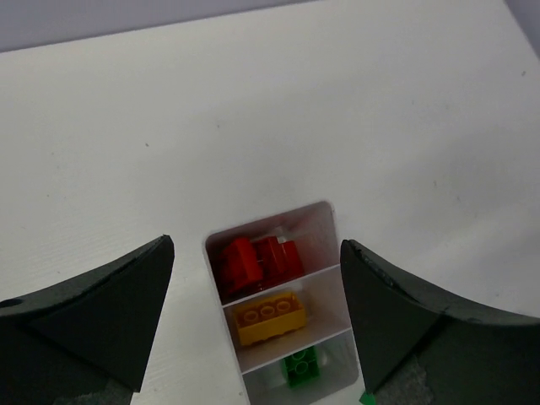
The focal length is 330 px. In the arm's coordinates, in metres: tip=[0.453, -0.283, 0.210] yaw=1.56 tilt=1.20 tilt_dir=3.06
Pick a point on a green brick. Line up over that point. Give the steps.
Green brick: pixel (299, 367)
Where the gripper would land: (237, 267)
Offset right in the picture ≈ 0.069 m
Offset up in the picture ≈ -0.078 m
Picture right, in the arm's axes = (cos(yaw), sin(yaw)) = (cos(1.56), sin(1.56)) = (0.011, 1.000)
Picture up, in the arm's axes = (-sin(yaw), cos(yaw)) = (-1.000, 0.011)
Move = offset right × picture right + offset up × picture up = 0.069 × (0.011, 1.000) + (-0.078) × (-1.000, 0.011) = (0.079, 0.068) m
New position = tip + move = (0.453, -0.283) + (0.079, 0.068) = (0.532, -0.215) m
Length of the move = √(0.079² + 0.068²) = 0.104 m
Lined up to begin with (within 0.02 m)? 0.104 ≥ 0.02, so no
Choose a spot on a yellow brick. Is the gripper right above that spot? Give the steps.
Yellow brick: pixel (270, 316)
Where the gripper would land: (237, 267)
Offset right in the picture ≈ 0.038 m
Offset up in the picture ≈ -0.035 m
Picture right, in the arm's axes = (cos(yaw), sin(yaw)) = (cos(1.56), sin(1.56)) = (0.011, 1.000)
Picture up, in the arm's axes = (-sin(yaw), cos(yaw)) = (-1.000, 0.011)
Move = offset right × picture right + offset up × picture up = 0.038 × (0.011, 1.000) + (-0.035) × (-1.000, 0.011) = (0.035, 0.038) m
New position = tip + move = (0.453, -0.283) + (0.035, 0.038) = (0.488, -0.245) m
Length of the move = √(0.035² + 0.038²) = 0.052 m
Lined up (within 0.02 m)? 0.052 ≥ 0.02, so no
